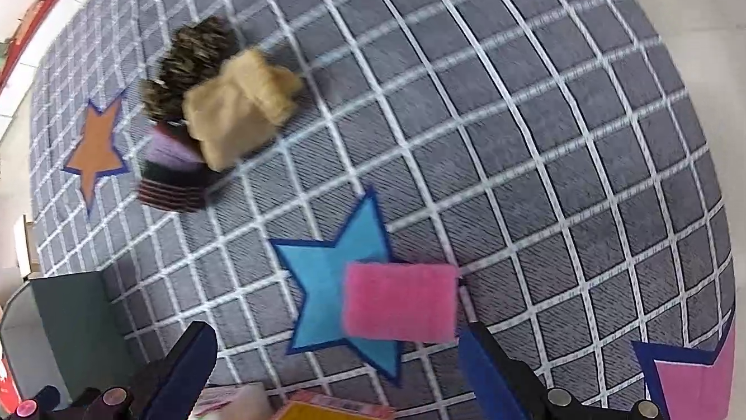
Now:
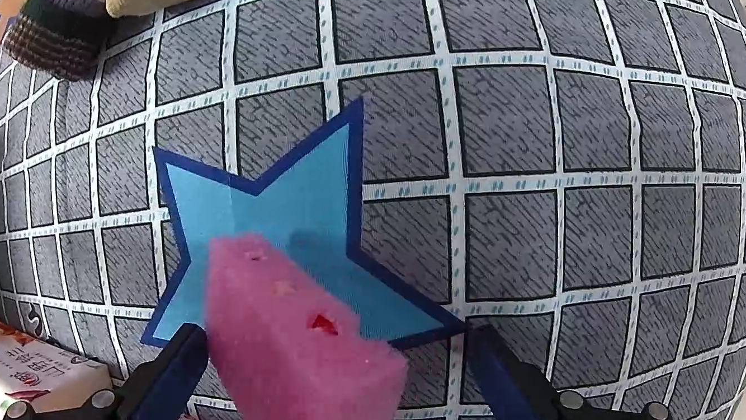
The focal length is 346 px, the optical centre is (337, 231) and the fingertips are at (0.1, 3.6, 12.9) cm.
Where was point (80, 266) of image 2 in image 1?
[231, 323]
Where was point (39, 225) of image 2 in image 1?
[188, 308]
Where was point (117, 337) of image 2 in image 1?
[268, 359]
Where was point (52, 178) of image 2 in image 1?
[194, 275]
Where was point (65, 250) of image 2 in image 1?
[217, 317]
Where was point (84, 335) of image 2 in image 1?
[240, 369]
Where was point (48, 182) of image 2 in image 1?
[190, 279]
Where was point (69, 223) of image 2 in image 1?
[216, 299]
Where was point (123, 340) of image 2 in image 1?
[273, 358]
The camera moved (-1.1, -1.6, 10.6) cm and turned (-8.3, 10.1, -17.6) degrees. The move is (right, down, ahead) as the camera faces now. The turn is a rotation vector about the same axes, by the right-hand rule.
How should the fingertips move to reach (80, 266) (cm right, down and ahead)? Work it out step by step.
Match in image 1: (231, 323)
Lens distortion: too large to triangulate
Depth ~ 13.8 cm
Right of the camera ~ -12.9 cm
Down from the camera ~ 1.7 cm
Offset = (right, down, depth) - fingertips = (-12.9, 1.7, 13.8) - (0.1, 3.6, 12.9) = (-13.0, -1.9, 0.9) cm
If I closed now, would that point be between the fingertips? no
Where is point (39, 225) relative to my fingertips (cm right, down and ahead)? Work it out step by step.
Match in image 1: (188, 308)
Lens distortion: too large to triangulate
Depth ~ 14.3 cm
Right of the camera ~ -16.9 cm
Down from the camera ~ -0.3 cm
Offset = (right, down, depth) - fingertips = (-16.9, -0.3, 14.3) - (0.1, 3.6, 12.9) = (-17.0, -3.9, 1.4) cm
If I closed now, would that point be between the fingertips? no
